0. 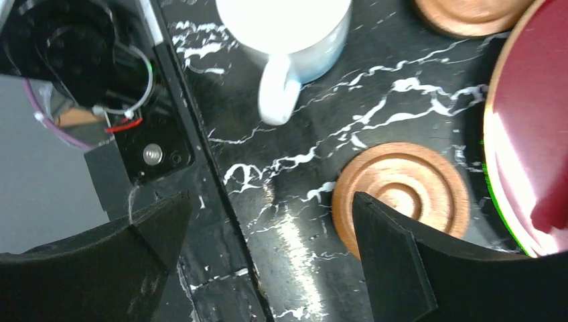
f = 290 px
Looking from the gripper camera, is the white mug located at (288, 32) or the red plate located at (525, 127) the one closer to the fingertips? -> the white mug
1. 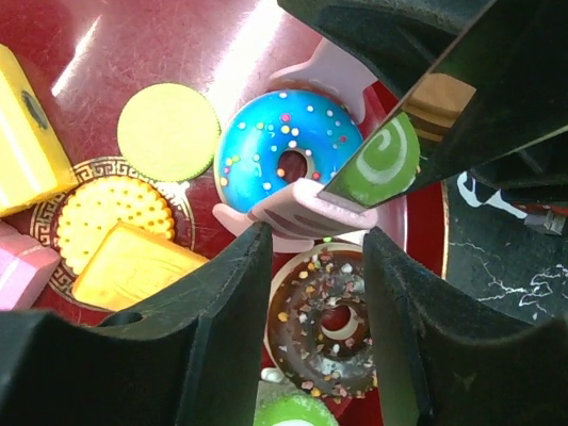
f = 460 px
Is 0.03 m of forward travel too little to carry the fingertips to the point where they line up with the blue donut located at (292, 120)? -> yes
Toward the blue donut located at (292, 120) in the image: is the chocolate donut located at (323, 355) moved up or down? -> up
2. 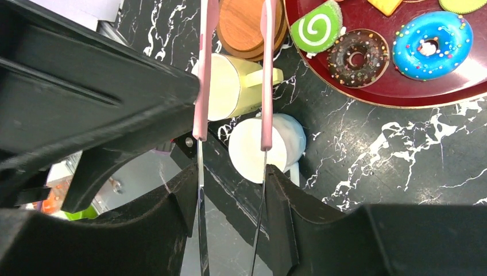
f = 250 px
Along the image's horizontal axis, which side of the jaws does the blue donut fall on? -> right
